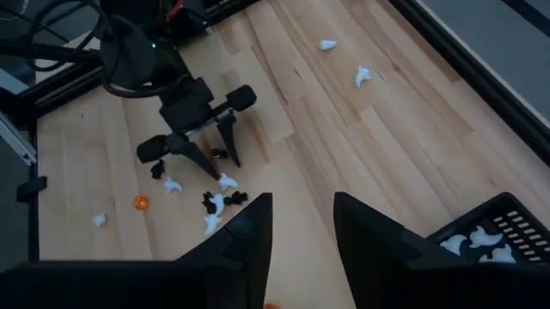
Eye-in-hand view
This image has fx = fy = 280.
Q1. Depth comparison between the spot at column 436, row 89 and the spot at column 373, row 293: which is farther?
A1. the spot at column 436, row 89

Q2. Is the spot at column 46, row 179 nearer the camera than the spot at column 424, row 130, or is it the reverse?
A2. the spot at column 424, row 130

Q3. Between the spot at column 337, row 63 and the spot at column 26, row 101, which is nearer the lens?
A3. the spot at column 337, row 63

Q4. Compute the depth of the spot at column 163, row 166 in camera coordinates. Use millimetres. A rough figure will do.
A4. approx. 465 mm

Q5. How far would I have to move to get from the spot at column 26, row 101 to the spot at column 46, row 179 in a straight line? Use millimetres. A rough figure will do.
A5. approx. 180 mm

Q6. Measure the straight-line distance from the spot at column 373, row 293 to the spot at column 337, row 63. Use millimetres. A rough figure will do.
A6. approx. 444 mm

